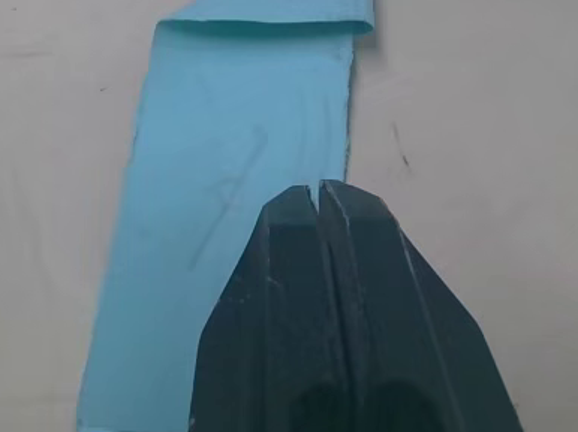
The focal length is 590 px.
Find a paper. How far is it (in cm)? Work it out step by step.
Pixel: (243, 109)
Endpoints: (134, 135), (341, 178)
Apparent size = sqrt((341 - 134)**2 + (178 - 135)**2) = 211 px
Physical size ~ 4.3 cm
Depth = focal length * physical size / apparent size = 590 * 4.3 / 211 = 12.0 cm
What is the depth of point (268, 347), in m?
0.061
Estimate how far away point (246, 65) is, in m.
0.125
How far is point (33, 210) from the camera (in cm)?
12.3
